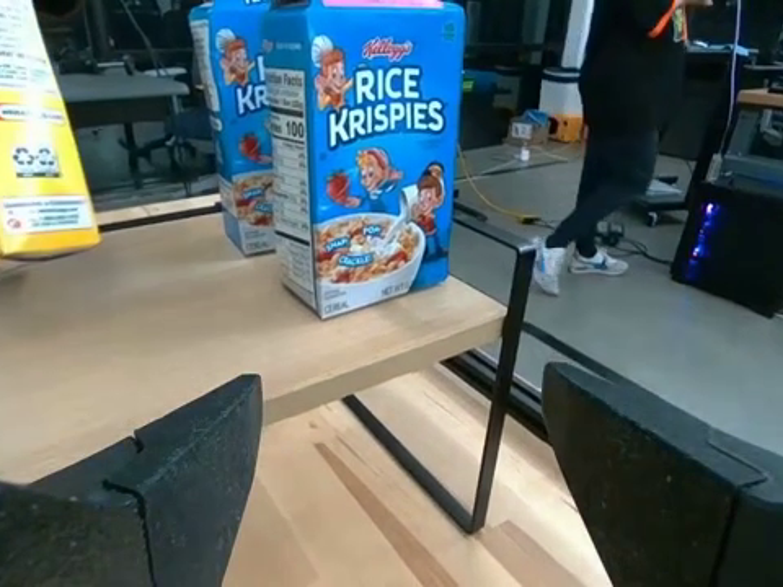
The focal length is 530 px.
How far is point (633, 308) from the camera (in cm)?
227.6
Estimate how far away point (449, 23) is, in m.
0.206
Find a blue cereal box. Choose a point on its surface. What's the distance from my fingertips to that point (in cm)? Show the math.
Where the fingertips would meet: pixel (407, 383), depth ≈ 10.9 cm
Blue cereal box: pixel (362, 54), depth ≈ 19.3 cm
Forward = object depth − fingertip depth = 19.3 − 10.9 = 8.4 cm
Right of the fingertips ≈ -0.8 cm
Down from the fingertips ≈ -10.6 cm
Total distance = √(forward² + right² + down²) = √(8.4² + (-0.8)² + (-10.6)²) = 13.5 cm
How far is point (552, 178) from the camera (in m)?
3.960
